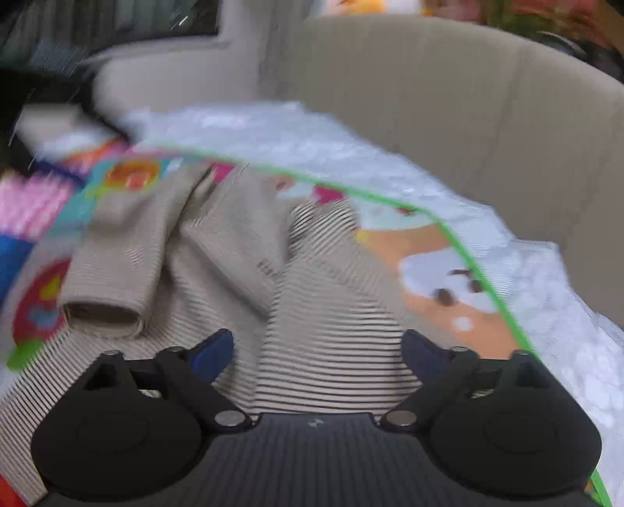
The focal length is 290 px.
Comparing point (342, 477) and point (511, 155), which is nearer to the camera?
point (342, 477)

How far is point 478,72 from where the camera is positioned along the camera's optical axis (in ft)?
1.185

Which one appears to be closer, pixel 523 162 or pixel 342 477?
pixel 342 477

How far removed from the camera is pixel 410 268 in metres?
0.275

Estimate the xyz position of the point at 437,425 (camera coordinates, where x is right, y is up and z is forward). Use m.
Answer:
(0.027, -0.035, 0.051)

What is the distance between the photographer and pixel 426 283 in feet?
0.855

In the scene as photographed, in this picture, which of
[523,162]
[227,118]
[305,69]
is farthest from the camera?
[305,69]

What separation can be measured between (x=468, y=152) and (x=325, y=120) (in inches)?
15.74

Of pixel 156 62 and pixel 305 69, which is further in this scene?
pixel 156 62

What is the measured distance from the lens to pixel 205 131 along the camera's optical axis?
1.696 ft

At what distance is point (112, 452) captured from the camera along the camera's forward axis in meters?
0.036

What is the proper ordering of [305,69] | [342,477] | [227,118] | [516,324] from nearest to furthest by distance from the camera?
[342,477] → [516,324] → [227,118] → [305,69]

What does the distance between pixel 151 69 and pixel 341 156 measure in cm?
143.8

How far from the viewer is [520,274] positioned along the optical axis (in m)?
0.292

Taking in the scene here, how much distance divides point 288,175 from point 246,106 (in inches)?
20.43

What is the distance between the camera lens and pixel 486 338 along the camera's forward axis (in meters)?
0.211

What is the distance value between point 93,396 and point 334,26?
3.031ft

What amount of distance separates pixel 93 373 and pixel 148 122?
705 mm

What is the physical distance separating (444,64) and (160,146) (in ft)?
1.808

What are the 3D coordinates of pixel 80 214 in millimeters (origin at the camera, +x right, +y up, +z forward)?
(-285, 60, 259)

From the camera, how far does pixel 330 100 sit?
707 mm

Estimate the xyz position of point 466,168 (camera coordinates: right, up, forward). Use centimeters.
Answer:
(27.3, 16.9, 44.2)

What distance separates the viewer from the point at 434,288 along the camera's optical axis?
10.06 inches
